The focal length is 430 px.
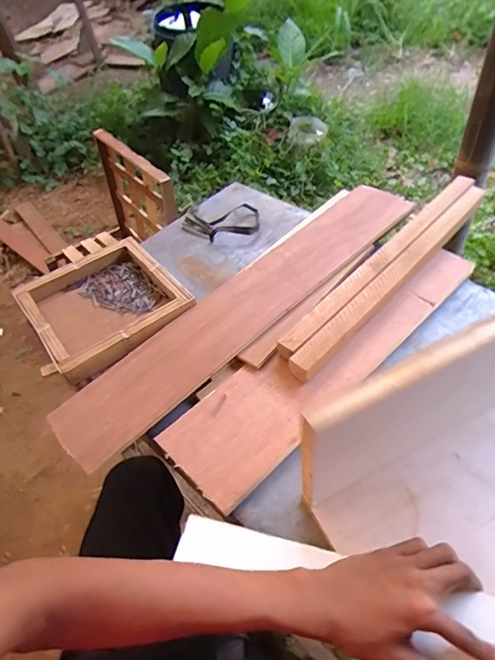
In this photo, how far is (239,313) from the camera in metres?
0.666

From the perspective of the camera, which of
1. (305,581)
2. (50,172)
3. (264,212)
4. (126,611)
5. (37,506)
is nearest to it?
(126,611)

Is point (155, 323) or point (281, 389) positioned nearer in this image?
point (281, 389)

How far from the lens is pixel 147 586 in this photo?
0.328 m

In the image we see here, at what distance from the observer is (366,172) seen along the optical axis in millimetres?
2239

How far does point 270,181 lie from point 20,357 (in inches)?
52.47

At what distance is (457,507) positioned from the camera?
448 mm

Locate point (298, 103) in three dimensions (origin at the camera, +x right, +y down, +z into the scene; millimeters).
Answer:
(251, -1112, 2211)

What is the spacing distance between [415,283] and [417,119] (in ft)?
6.742

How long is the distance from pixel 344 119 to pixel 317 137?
1.620ft

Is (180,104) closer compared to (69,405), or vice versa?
(69,405)

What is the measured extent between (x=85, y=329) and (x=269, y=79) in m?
2.417

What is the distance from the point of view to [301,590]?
35.0 centimetres

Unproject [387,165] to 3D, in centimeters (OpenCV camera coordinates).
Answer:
(71.8, -83.9, 227.4)

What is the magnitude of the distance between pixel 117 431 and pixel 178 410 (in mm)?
83

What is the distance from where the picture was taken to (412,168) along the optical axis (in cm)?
227.3

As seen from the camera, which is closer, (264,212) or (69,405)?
(69,405)

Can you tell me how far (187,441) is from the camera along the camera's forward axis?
0.541 metres

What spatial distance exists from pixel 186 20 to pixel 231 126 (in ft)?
2.050

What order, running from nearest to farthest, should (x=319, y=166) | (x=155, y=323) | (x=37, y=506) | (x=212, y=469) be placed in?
(x=212, y=469) → (x=155, y=323) → (x=37, y=506) → (x=319, y=166)

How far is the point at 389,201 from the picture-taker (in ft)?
2.699

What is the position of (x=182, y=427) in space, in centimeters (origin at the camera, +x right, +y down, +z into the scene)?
(-8.5, 12.7, 55.6)

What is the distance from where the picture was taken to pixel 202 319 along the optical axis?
67.7 centimetres
